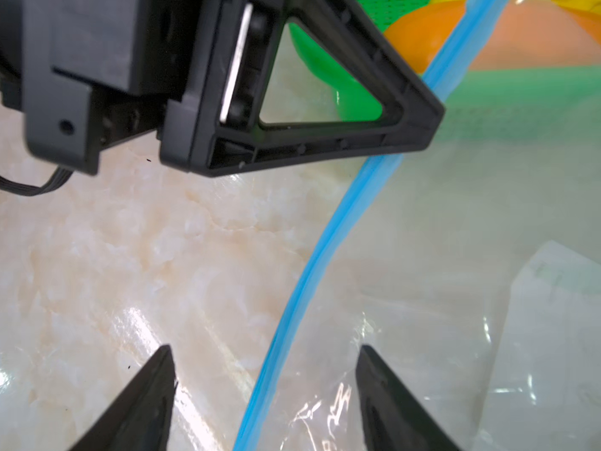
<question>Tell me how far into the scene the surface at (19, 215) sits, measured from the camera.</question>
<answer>223 mm</answer>
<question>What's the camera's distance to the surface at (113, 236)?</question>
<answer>216 mm</answer>
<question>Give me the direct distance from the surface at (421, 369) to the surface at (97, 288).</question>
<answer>231 mm</answer>
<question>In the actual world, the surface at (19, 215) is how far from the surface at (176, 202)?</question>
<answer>145 mm</answer>
